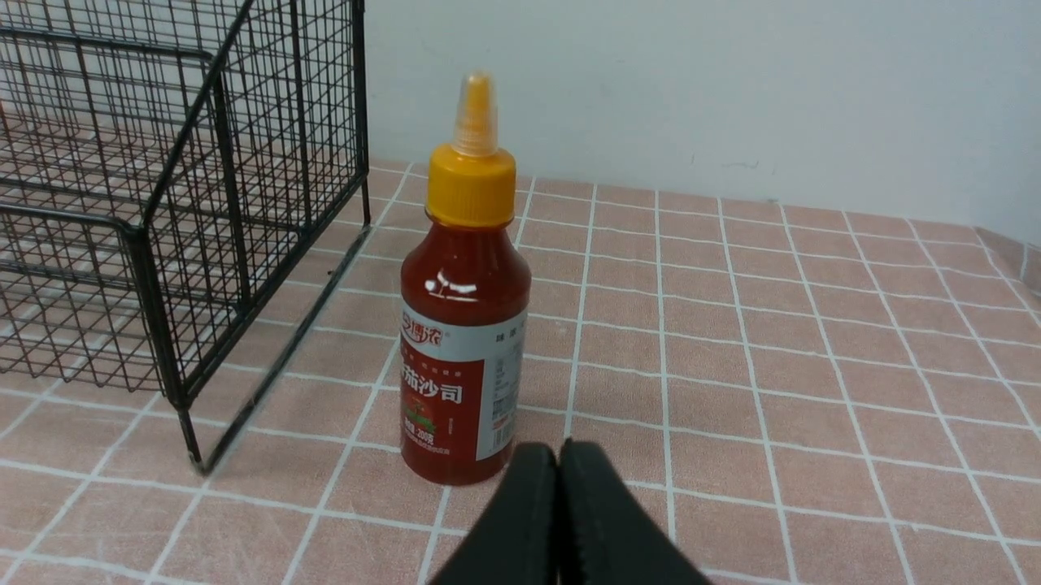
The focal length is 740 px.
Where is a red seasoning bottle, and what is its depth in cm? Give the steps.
Pixel: (464, 326)
Edge pixels: (400, 279), (531, 280)
Span in pixels = √((531 - 400)² + (280 - 279)²) = 131 px
Actual span ≈ 5.0 cm
Distance = focal length × actual span / span in pixels = 740 × 5.0 / 131 = 28.2 cm
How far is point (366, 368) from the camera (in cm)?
39.2
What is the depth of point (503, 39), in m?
0.547
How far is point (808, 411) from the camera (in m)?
0.390
